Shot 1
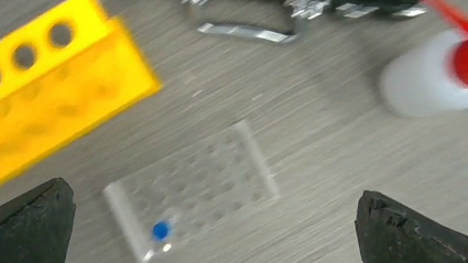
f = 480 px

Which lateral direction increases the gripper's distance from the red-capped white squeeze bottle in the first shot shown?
left

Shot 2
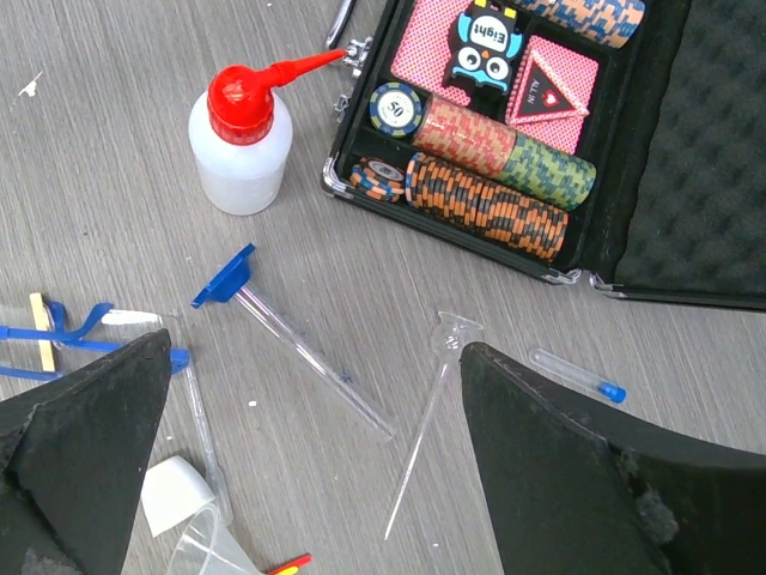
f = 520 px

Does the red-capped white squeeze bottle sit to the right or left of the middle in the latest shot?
left

